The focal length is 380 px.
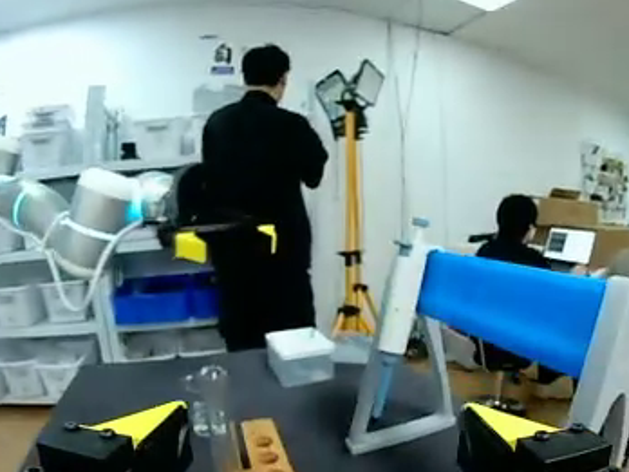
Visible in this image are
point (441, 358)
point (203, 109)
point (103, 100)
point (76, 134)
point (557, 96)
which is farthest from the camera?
point (557, 96)

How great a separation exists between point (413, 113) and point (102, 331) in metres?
2.61

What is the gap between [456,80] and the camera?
292.1 cm

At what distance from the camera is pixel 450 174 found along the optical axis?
9.623ft

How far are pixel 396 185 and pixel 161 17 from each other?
2.13 m

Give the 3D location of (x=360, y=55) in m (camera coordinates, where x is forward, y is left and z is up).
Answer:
(2.663, -0.335, 1.382)

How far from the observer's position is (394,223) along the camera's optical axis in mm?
2782

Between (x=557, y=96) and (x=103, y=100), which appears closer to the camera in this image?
(x=103, y=100)

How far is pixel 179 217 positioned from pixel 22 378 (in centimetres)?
204.0

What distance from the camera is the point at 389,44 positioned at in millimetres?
2725

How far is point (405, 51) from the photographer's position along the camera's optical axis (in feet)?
9.09

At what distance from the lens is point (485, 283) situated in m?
0.31

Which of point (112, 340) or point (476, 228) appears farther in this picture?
point (476, 228)

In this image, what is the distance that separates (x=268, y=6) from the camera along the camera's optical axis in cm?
243.2

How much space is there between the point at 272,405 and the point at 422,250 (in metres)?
0.37

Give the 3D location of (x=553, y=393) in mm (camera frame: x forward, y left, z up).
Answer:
(1830, -1450, -918)

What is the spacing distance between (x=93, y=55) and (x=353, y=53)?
74.25 inches

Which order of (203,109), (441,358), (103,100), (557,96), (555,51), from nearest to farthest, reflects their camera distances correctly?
(441,358) < (103,100) < (203,109) < (555,51) < (557,96)

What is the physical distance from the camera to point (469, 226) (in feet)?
9.86

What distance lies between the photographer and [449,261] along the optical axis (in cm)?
36.0

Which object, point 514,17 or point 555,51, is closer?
point 514,17

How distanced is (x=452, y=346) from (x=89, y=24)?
346.3cm

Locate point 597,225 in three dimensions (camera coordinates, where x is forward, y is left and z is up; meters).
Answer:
(3.223, -2.964, 0.195)
